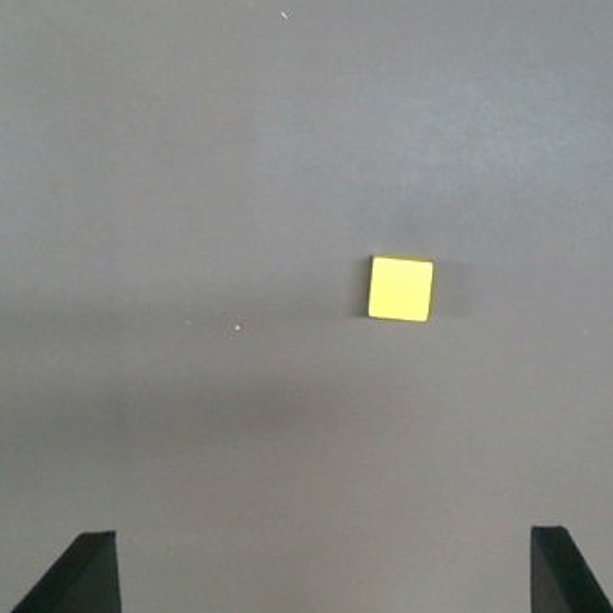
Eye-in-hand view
**the move, not forward, that aims the claw at the block? [mm] Roughly is fine. Write numbers in words.**
right by forty millimetres; up by nine millimetres

**If the gripper moves 750 millimetres in the direction it points, is it still short of the block, or not?**
no

